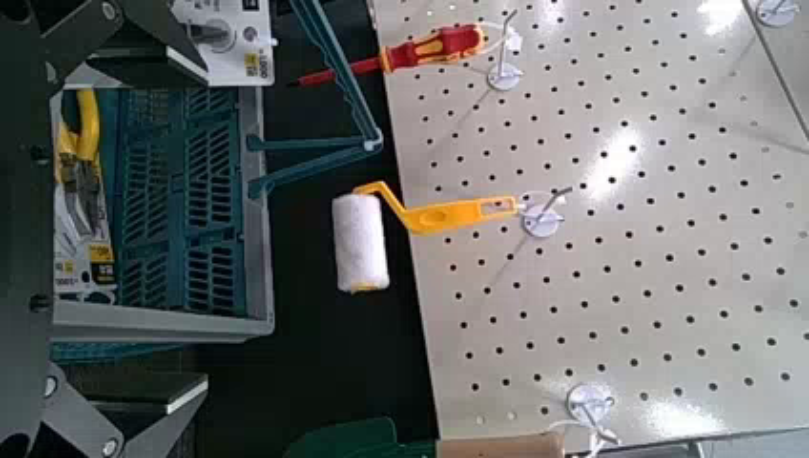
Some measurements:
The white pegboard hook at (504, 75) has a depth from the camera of 46.5 centimeters.
